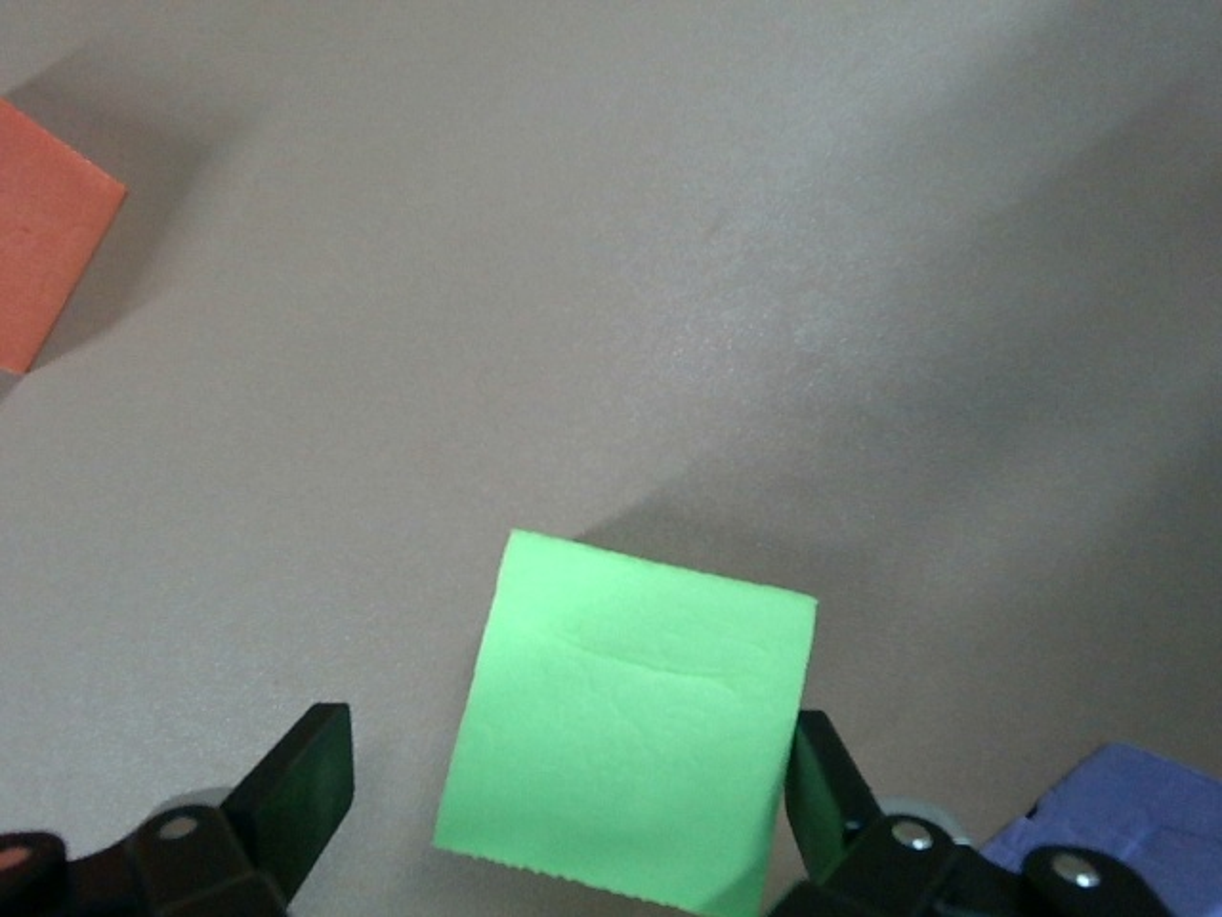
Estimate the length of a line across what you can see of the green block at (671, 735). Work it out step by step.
Real span ≈ 5.8 cm
Opposite edges: (472, 691), (785, 761)
Apparent span = √((785 - 472)² + (761 - 691)²) = 321 px
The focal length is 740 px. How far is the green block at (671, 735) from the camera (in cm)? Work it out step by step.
Distance = focal length · real span / apparent span = 740 · 5.8 / 321 = 13.4 cm
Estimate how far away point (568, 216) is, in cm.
21.2
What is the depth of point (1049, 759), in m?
0.187
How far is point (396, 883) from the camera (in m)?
0.189
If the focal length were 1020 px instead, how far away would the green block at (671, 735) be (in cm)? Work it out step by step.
Distance = focal length · real span / apparent span = 1020 · 5.8 / 321 = 18.4 cm
